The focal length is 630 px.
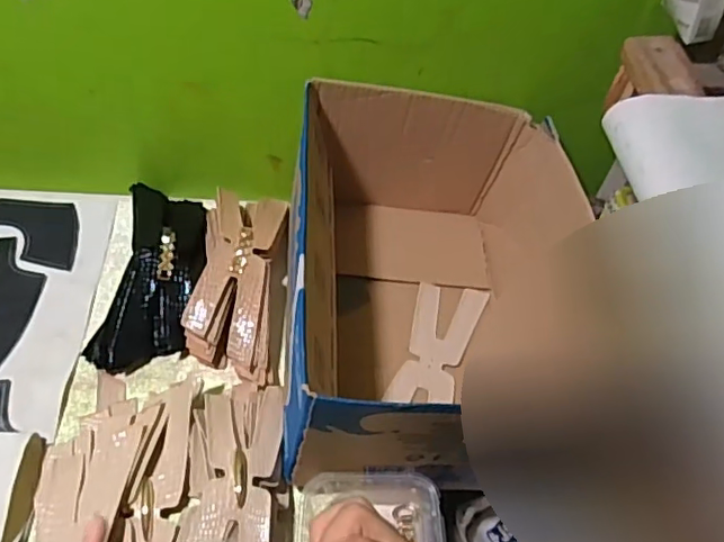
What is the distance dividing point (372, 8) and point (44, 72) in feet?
1.129

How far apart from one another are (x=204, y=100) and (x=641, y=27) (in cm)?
44.9

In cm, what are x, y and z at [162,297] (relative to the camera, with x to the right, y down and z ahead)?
(-20.7, 2.7, 65.0)

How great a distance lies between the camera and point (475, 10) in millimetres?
598

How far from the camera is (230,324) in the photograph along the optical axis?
2.108 feet

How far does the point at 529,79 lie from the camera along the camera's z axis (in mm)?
659

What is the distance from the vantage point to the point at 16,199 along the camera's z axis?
2.487 feet

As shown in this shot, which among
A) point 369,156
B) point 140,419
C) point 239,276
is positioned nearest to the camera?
point 140,419

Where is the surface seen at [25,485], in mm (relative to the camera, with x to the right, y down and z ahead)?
(-292, 186, 542)

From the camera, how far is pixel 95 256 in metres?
0.723

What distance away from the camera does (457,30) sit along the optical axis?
0.615 metres

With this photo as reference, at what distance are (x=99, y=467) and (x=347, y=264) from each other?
1.064 feet

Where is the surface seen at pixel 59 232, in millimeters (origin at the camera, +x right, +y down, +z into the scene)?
(-357, -46, 738)

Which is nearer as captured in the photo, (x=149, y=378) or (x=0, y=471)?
(x=0, y=471)

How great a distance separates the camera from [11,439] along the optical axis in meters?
0.550

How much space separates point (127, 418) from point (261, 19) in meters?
0.406

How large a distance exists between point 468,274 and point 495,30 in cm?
27.2

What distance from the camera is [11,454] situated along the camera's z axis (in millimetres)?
539

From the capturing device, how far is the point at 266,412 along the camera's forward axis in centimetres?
60.6

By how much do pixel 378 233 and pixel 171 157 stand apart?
0.264m

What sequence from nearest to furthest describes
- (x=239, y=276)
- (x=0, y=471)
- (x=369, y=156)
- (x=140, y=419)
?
(x=0, y=471), (x=140, y=419), (x=239, y=276), (x=369, y=156)

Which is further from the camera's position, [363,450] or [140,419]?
[140,419]

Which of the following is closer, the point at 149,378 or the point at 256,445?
the point at 256,445
